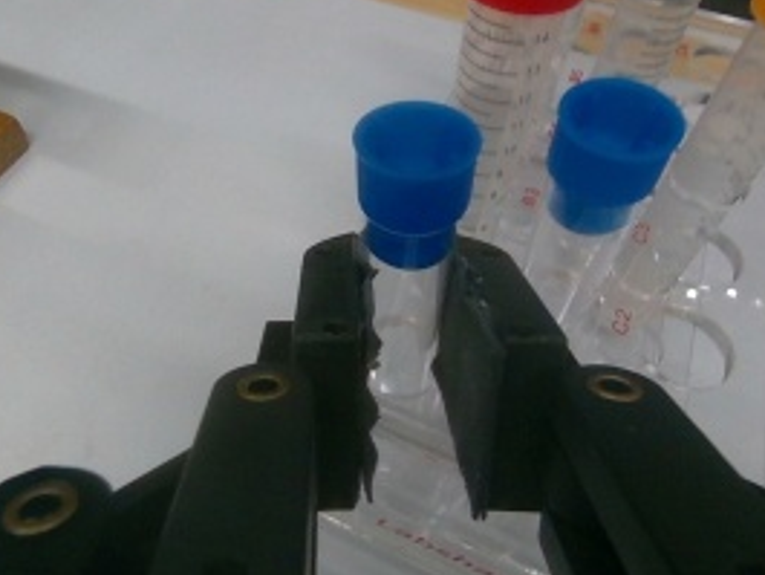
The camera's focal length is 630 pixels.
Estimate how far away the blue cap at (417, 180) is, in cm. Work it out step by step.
Real size ≈ 2.0 cm
Edge pixels: (417, 102), (417, 267)
Size in pixels = 267 − 102 = 165 px
Distance from the camera = focal length × real size / size in pixels = 630 × 2.0 / 165 = 7.6 cm
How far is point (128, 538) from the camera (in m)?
0.061
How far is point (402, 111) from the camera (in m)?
0.070
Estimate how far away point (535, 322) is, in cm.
7.6
